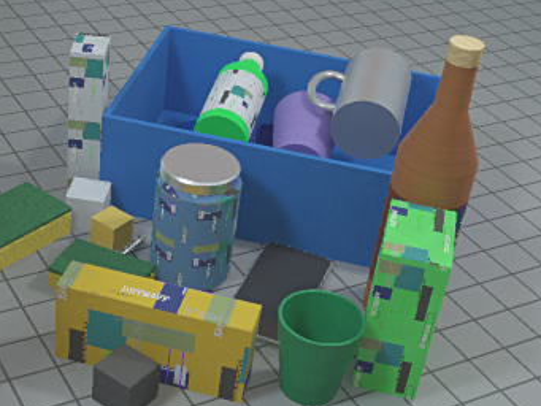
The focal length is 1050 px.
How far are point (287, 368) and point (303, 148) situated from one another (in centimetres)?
30.6

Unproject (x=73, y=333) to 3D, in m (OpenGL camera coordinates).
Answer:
(-0.181, -0.120, -0.950)

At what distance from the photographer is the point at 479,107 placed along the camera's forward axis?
1523mm

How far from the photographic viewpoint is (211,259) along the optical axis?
105.8cm

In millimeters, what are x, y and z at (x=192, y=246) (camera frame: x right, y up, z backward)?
(-78, -44, -1042)

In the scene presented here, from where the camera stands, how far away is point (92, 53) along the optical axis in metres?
1.091

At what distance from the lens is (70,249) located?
107.1 cm

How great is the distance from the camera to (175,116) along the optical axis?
1383 mm

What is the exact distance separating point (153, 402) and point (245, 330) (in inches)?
4.47

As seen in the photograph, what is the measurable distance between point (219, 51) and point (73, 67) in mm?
281

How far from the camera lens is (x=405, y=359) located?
0.965m

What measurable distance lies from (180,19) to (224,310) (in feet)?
2.721

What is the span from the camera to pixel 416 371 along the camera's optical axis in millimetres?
970

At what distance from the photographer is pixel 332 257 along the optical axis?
1160mm
